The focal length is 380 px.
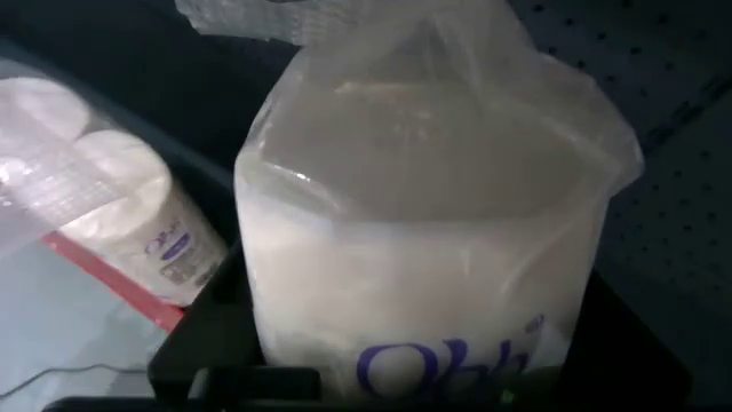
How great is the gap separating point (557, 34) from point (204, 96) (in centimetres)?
39.8

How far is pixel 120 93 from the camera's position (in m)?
0.47

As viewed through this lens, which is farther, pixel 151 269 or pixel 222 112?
pixel 222 112

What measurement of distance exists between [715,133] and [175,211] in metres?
0.39

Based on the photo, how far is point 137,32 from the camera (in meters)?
0.51

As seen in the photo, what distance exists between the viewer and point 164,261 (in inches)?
10.82

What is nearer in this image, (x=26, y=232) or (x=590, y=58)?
(x=26, y=232)

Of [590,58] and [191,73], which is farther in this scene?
[191,73]

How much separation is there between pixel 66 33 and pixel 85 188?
16.80 inches

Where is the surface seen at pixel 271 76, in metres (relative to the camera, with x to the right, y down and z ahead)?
(-0.118, -0.163, 0.468)

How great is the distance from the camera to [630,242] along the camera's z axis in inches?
15.01

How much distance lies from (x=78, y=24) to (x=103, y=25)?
0.110 ft

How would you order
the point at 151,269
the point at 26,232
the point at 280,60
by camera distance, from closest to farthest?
the point at 26,232 < the point at 151,269 < the point at 280,60

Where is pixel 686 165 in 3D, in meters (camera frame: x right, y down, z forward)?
(0.256, -0.032, 0.297)

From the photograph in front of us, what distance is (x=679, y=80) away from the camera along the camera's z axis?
25.9 centimetres

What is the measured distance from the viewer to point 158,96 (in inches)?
18.38

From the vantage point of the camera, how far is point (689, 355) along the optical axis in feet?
1.41

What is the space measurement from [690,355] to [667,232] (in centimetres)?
18.7

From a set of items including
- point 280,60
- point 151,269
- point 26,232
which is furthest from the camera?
point 280,60

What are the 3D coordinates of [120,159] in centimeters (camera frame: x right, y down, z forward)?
(-16.9, -3.2, 25.7)

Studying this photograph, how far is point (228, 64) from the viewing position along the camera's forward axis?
49.0cm

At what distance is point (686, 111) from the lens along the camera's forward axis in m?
0.27

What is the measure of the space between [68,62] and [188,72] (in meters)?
0.15
